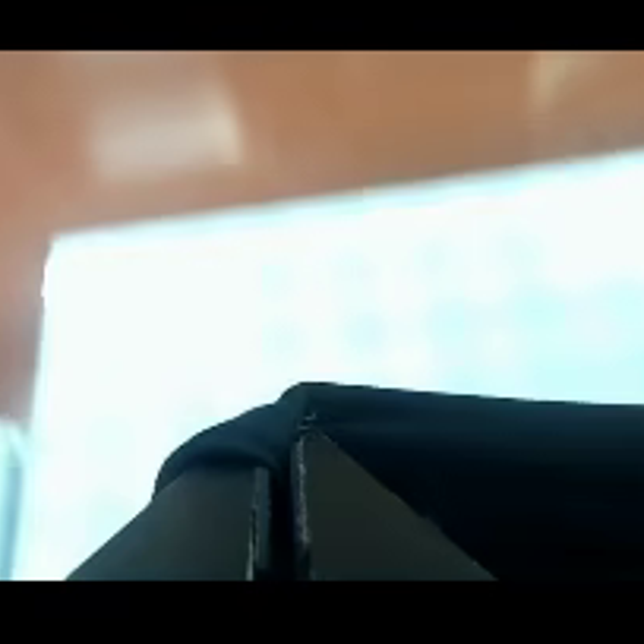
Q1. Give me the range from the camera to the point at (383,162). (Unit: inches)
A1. 29.8 inches

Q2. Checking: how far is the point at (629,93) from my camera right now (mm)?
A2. 756 millimeters

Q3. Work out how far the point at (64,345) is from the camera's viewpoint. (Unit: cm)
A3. 71.3 centimeters

